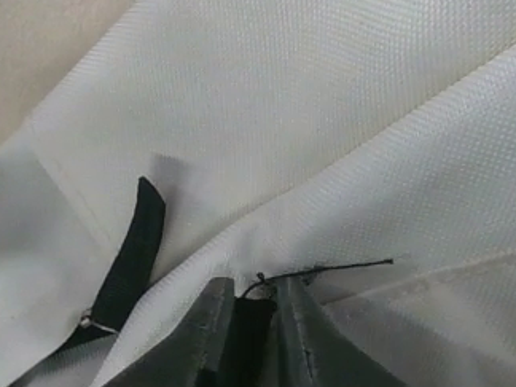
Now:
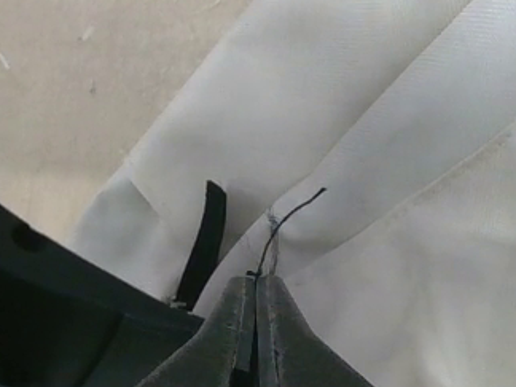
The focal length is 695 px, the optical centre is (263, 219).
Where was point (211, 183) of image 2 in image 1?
[144, 182]
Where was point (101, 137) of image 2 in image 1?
[10, 61]
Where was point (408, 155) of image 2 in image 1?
[437, 216]
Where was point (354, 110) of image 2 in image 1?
[361, 125]
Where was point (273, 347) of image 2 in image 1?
on the gripper
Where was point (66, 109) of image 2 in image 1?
out of view
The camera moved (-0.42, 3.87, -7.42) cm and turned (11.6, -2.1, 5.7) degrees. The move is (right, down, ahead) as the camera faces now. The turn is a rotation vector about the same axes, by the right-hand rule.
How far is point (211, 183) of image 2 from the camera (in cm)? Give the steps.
In image 1: (144, 182)
Lens distortion: small
Without the rotation = (144, 182) rotated by (-11.6, 2.1, -5.7) degrees = (173, 334)
Parallax in y = 334 − 183 = 151 px
Pixels from centre = 334 − 219 = 115 px
Depth = (focal length × move down − pixels from centre × move ahead) / parallax = (695 × 3.87 − 115 × (-7.42)) / 151 = (2689.65 − (-853.3)) / 151 = 3542.95 / 151 = 23.5 cm
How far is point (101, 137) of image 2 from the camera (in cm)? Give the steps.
In image 1: (10, 61)
Lens distortion: small
Without the rotation = (10, 61) rotated by (-11.6, 2.1, -5.7) degrees = (36, 229)
Parallax in y = 229 − 137 = 92 px
Pixels from centre = 229 − 219 = 10 px
Depth = (focal length × move down − pixels from centre × move ahead) / parallax = (695 × 3.87 − 10 × (-7.42)) / 92 = (2689.65 − (-74.2)) / 92 = 2763.85 / 92 = 30.0 cm
